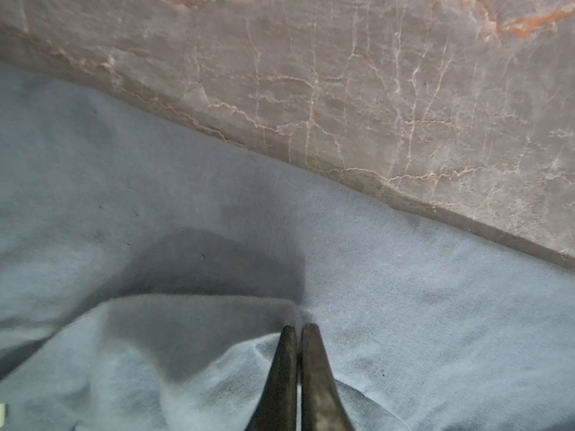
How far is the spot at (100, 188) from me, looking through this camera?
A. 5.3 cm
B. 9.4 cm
B. 9.4 cm
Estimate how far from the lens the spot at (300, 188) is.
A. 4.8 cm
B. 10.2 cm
B. 10.2 cm
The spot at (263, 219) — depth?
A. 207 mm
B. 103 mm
B. 103 mm
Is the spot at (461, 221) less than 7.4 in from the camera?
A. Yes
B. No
A. Yes
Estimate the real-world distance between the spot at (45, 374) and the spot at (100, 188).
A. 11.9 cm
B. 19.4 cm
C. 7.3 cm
C. 7.3 cm
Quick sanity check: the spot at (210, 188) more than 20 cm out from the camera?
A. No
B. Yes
A. No
